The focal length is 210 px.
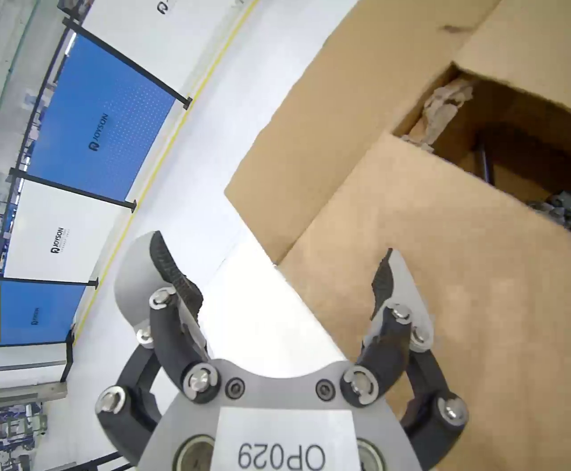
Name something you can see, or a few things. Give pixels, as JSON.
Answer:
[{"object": "box", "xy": [553, 205]}]

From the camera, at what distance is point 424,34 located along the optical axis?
0.132m

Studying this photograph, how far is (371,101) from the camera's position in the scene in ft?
0.477

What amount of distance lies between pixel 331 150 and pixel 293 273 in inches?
3.73

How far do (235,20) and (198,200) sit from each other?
77.23 inches

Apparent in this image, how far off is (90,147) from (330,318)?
2838 millimetres

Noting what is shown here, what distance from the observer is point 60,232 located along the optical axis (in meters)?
2.248

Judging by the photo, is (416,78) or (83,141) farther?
(83,141)

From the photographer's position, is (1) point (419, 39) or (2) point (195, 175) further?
(2) point (195, 175)

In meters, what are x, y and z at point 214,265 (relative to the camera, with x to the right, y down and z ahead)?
(-0.430, 0.166, 1.464)

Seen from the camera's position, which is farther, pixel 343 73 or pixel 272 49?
pixel 272 49

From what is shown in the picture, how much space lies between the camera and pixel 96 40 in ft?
5.207

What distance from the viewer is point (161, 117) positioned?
221.6cm

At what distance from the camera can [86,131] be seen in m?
1.920

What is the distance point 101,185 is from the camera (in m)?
2.251

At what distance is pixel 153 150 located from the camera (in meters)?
2.354

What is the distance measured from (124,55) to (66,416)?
4498 mm

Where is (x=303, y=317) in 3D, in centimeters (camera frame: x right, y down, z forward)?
(4.0, 11.5, 32.1)
